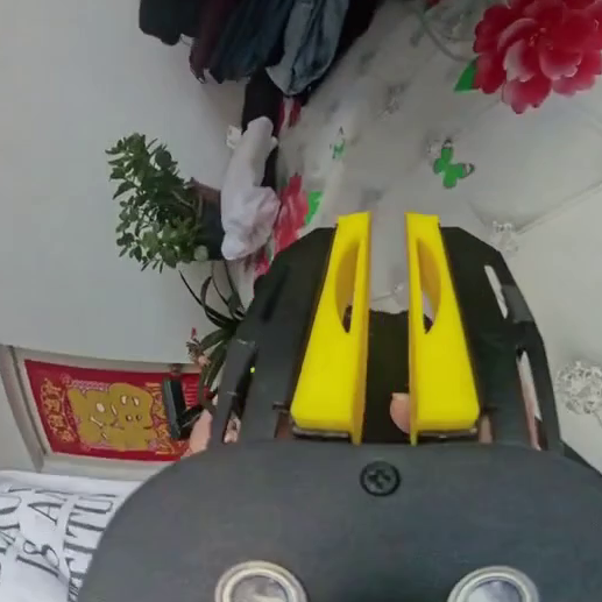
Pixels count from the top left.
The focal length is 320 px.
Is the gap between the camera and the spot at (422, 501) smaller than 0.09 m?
Yep.
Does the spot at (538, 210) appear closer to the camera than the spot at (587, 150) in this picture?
Nope.
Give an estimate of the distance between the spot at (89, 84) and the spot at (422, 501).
1.410 m.
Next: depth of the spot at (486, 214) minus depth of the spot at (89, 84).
-0.692 m.
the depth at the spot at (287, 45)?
0.439 m.
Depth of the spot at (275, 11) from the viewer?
0.355 m.
